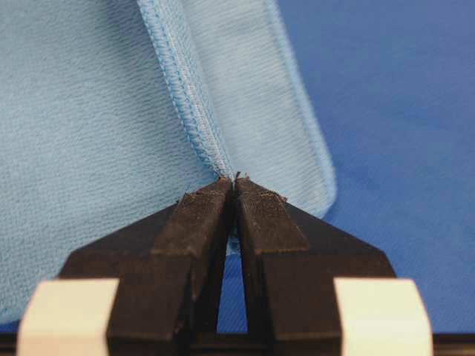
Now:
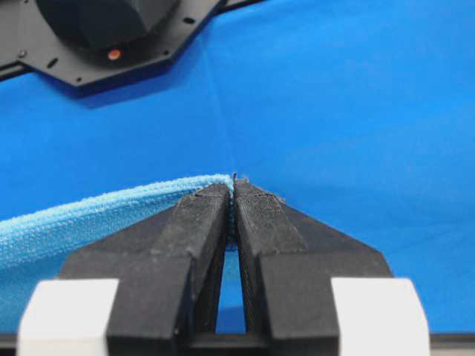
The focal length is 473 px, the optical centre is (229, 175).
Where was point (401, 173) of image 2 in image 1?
out of view
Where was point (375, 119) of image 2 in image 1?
out of view
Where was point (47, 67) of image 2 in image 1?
out of view
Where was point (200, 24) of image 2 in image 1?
out of view
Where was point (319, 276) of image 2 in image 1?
on the gripper
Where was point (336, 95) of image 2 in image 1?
out of view
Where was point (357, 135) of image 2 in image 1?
out of view
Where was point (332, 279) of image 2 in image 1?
on the gripper
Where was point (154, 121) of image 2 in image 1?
out of view
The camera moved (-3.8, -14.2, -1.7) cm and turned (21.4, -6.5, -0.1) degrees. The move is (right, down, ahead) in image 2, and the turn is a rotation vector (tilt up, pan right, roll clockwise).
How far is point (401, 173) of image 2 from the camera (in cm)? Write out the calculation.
Match in image 1: out of view, so can't triangulate
Depth ≈ 29.5 cm
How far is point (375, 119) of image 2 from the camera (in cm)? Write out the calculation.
Match in image 1: out of view, so can't triangulate
Depth ≈ 31.5 cm
